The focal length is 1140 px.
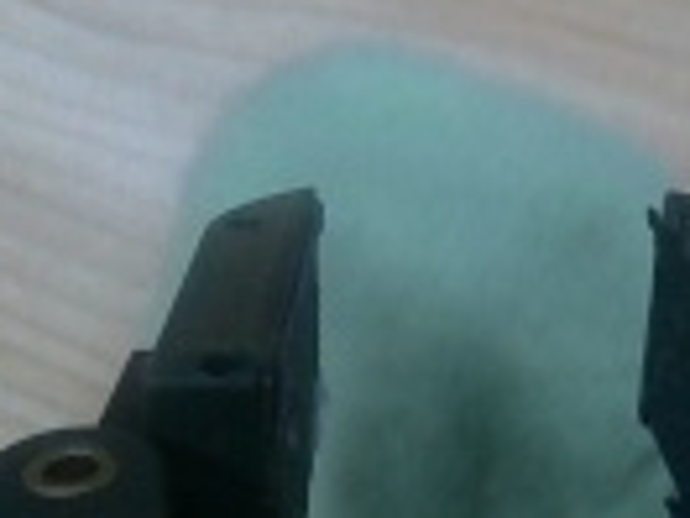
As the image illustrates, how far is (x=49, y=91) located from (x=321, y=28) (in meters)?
0.041

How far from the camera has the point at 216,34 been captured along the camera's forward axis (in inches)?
6.76

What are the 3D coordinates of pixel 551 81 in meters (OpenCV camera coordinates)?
(0.030, -0.026, 0.165)

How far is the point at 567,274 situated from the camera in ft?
0.375

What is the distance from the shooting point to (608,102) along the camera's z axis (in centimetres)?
16.3

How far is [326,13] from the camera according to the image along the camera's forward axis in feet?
0.565

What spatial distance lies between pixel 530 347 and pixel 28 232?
8.0cm

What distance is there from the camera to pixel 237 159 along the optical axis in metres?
0.160

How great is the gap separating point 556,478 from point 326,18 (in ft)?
0.302

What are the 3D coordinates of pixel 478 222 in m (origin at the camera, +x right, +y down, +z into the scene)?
(0.014, -0.004, 0.118)

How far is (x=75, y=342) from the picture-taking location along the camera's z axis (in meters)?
0.151

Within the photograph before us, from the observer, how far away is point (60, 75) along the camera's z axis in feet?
0.557

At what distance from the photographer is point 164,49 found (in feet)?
0.560

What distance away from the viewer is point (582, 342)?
110 millimetres

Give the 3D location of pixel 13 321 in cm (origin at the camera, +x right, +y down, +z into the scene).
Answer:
(-4.4, 0.8, 15.3)
